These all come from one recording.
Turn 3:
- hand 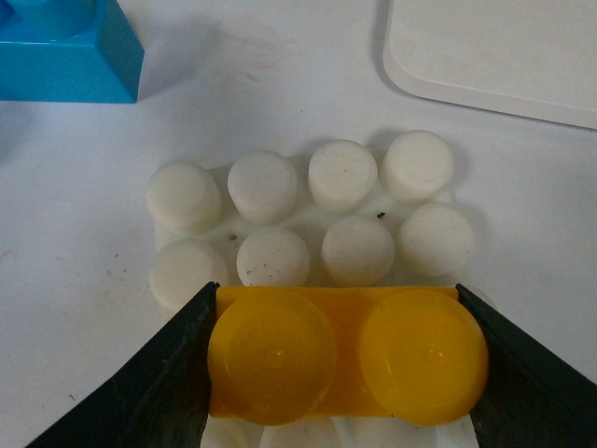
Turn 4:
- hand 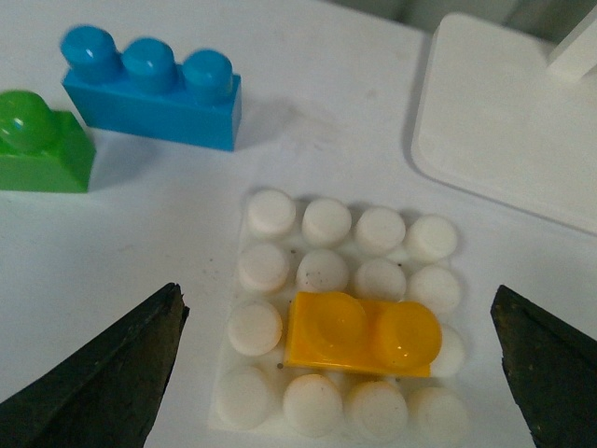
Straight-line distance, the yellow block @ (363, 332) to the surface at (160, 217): 13.6cm.
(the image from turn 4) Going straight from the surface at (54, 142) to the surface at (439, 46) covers 28.6cm.
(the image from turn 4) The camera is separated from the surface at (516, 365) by 9.0cm.
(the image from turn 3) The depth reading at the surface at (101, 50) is 14.5cm.
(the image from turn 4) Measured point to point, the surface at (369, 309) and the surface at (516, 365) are 8.0cm apart.
